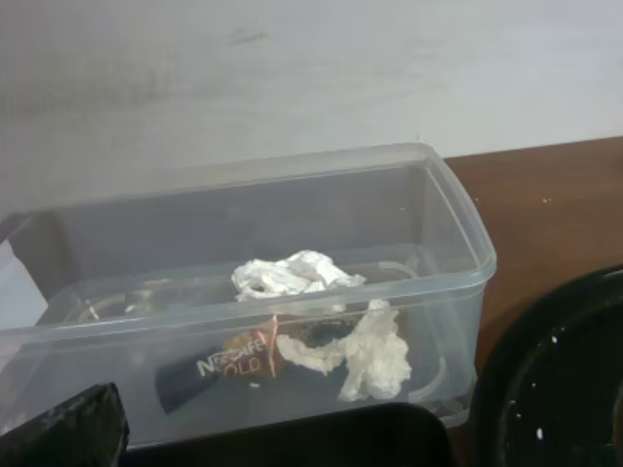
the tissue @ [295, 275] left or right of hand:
left
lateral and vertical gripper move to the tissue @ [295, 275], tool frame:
left 5.9 centimetres; down 12.9 centimetres
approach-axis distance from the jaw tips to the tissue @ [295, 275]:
26.1 centimetres
